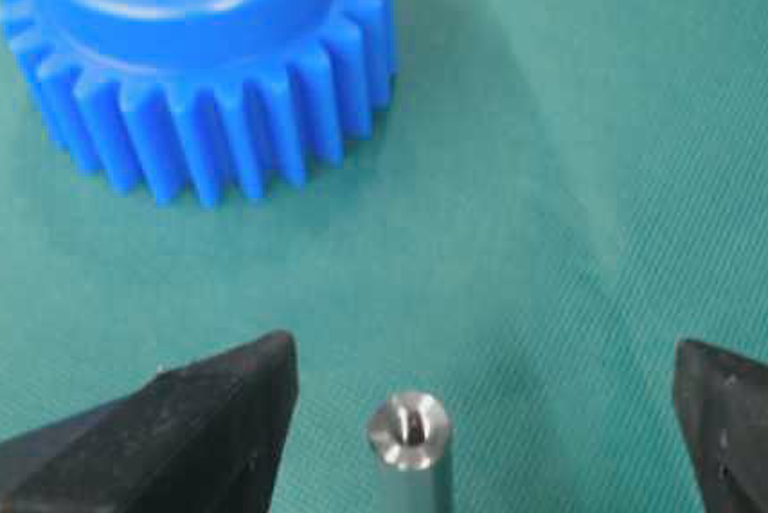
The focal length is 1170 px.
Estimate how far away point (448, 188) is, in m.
0.248
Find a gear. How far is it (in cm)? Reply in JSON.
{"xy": [198, 35], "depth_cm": 21.7}
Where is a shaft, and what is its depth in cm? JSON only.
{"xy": [414, 485], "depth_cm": 16.7}
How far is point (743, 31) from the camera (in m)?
0.274
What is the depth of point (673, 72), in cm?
26.7
